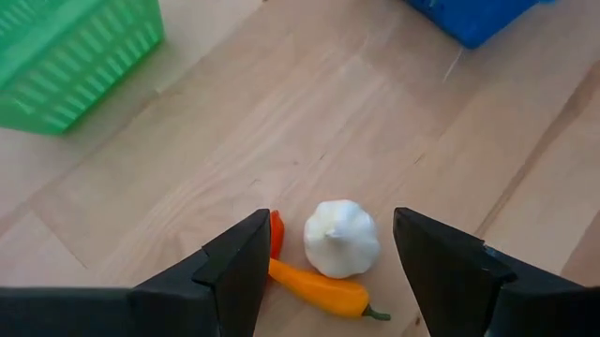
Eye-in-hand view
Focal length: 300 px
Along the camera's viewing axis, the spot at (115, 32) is 14.9cm out.
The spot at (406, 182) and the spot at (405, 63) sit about 7.6cm from each other.
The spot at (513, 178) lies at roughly 17.3cm from the camera.
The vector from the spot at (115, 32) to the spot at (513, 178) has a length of 22.7cm.
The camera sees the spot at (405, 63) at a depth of 18.9cm.
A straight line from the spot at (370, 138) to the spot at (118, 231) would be 14.6cm long.
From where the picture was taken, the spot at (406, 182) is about 17.0cm away.
